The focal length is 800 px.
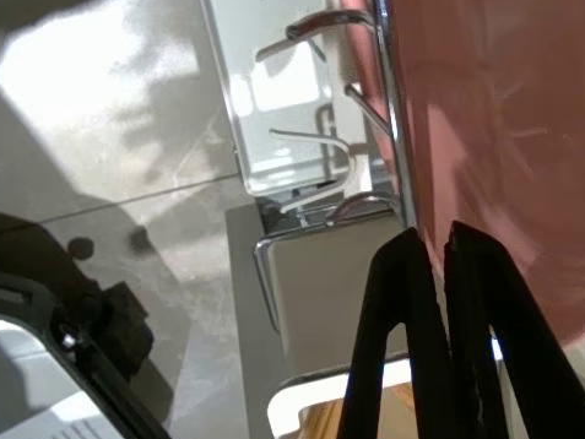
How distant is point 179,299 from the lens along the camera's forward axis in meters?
0.897

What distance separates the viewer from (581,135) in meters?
0.170

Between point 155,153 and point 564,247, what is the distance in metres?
0.695

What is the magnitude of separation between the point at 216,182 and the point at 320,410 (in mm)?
611

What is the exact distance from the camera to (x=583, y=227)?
0.570ft

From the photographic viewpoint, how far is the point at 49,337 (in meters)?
0.630

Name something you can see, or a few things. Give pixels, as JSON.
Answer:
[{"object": "racked pink plate", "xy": [548, 70]}]

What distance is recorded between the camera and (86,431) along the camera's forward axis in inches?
25.54

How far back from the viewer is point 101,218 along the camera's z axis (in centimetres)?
85.6

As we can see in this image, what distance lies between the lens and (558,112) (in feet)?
0.579

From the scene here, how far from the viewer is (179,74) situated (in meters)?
0.823

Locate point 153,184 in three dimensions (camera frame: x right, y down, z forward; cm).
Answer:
(-14.1, -3.3, 85.3)

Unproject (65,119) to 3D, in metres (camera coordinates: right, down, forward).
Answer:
(-0.218, -0.094, 0.820)

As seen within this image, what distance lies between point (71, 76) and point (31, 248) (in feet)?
0.600

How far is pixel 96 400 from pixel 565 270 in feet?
1.727
